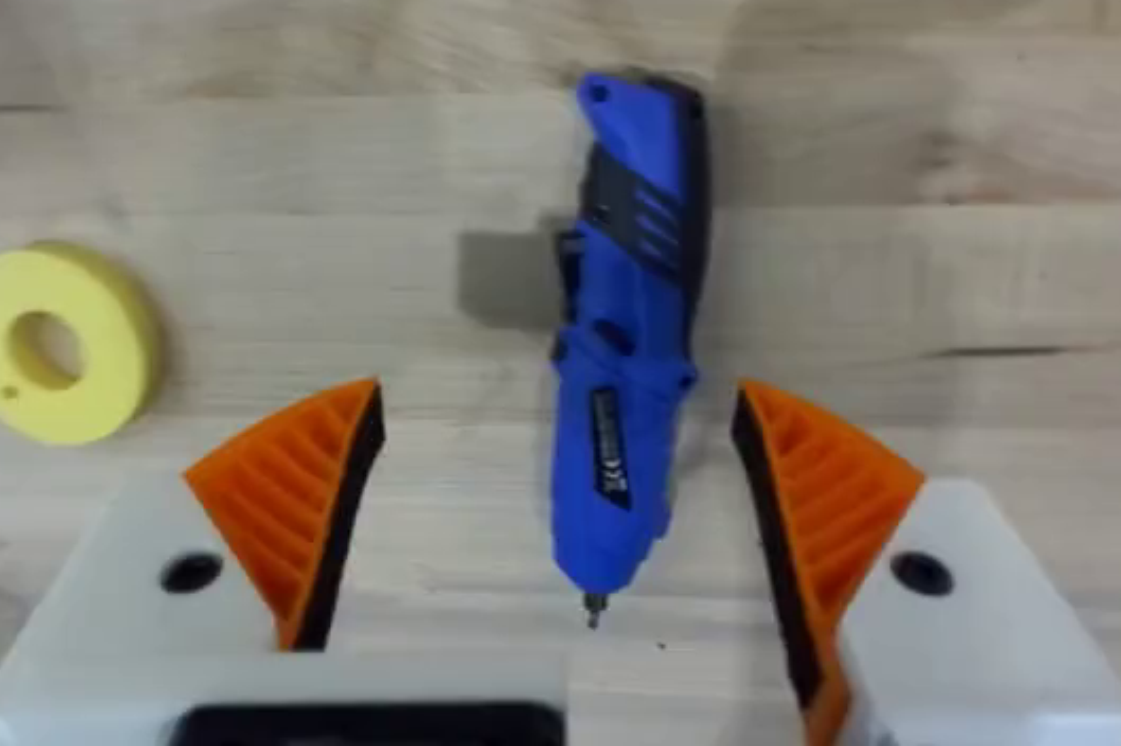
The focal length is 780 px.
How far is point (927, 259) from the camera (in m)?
0.298
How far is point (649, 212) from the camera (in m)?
0.267
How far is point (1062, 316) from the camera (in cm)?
30.0
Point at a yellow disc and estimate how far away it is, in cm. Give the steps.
Position in the image: (51, 278)
Edge pixels: (23, 248), (87, 441)
Span in pixels = √((87 - 23)² + (441 - 248)²) = 203 px
Real span ≈ 8.9 cm
Distance = focal length × real span / span in pixels = 780 × 8.9 / 203 = 34.2 cm
